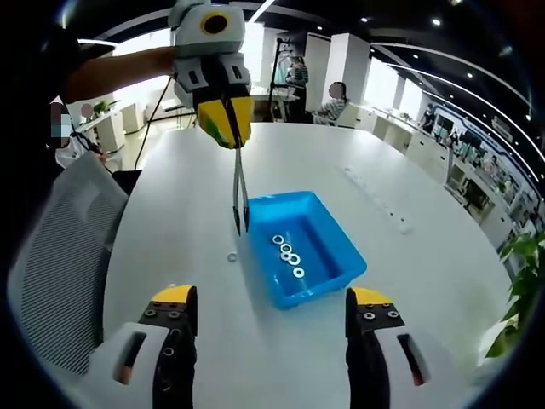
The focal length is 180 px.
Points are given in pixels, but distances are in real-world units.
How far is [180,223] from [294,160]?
35.7 cm

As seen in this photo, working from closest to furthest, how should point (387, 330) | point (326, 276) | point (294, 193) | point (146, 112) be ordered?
1. point (387, 330)
2. point (326, 276)
3. point (294, 193)
4. point (146, 112)

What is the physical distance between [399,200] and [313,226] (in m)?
0.316

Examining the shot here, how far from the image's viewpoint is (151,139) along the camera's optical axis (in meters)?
2.475

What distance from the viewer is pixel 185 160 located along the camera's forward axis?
463mm

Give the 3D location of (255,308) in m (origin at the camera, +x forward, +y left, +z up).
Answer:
(0.199, 0.022, -0.125)

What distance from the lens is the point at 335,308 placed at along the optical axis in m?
0.205

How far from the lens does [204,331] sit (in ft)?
0.545

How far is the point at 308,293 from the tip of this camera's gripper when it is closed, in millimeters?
61

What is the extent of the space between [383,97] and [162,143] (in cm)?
535.5

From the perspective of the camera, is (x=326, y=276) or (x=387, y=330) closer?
(x=387, y=330)

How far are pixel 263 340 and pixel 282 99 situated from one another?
2348mm

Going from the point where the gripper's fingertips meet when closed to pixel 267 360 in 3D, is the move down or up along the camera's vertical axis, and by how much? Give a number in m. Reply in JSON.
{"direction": "down", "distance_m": 0.109}

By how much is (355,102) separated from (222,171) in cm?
451.3

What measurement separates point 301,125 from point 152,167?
0.711 m

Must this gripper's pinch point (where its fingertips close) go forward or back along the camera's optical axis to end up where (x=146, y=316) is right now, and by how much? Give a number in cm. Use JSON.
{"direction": "back", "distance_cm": 4.2}

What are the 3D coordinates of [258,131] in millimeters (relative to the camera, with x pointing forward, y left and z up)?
(688, 62, 313)

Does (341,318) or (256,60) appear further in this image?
(256,60)

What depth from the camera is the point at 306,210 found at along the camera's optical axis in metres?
0.321

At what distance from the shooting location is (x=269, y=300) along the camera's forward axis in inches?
8.26

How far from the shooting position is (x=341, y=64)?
286.9 centimetres

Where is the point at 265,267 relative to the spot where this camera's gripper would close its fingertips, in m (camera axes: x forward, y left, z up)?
(0.097, 0.015, -0.015)

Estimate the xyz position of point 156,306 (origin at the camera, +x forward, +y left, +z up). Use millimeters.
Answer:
(97, 87, -72)

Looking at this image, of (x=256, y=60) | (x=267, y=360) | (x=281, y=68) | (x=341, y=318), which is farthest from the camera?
(x=256, y=60)

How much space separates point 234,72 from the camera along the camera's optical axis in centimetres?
14.4

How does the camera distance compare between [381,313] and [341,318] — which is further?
[341,318]

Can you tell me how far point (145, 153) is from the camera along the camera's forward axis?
6.761 ft
